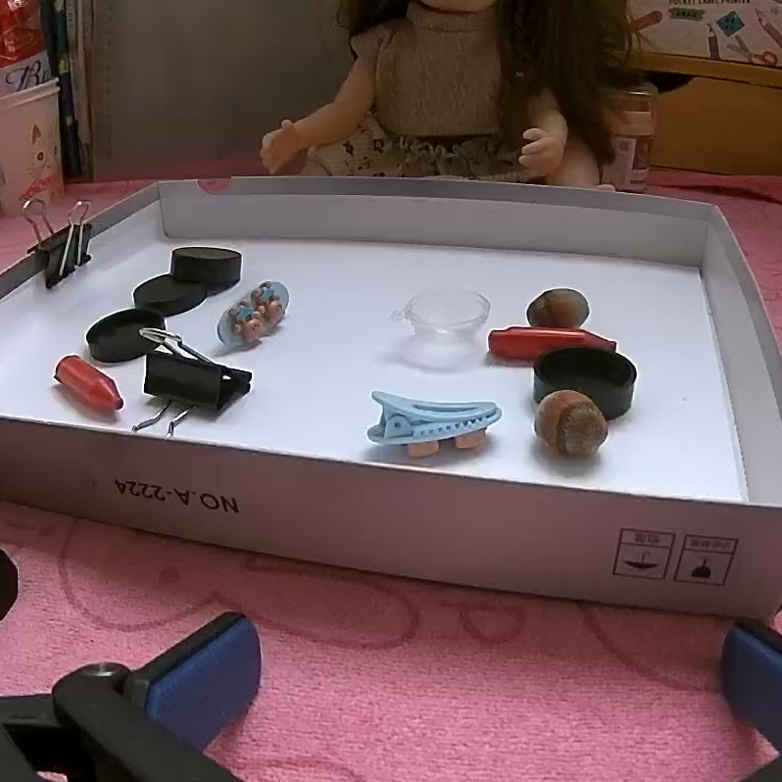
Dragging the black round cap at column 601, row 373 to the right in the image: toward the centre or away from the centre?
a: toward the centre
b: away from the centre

b

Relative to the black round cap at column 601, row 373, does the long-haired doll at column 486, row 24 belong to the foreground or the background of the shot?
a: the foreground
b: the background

b

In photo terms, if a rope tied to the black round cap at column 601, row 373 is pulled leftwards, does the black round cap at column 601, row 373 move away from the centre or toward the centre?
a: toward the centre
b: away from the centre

a

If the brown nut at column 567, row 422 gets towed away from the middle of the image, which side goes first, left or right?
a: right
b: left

a

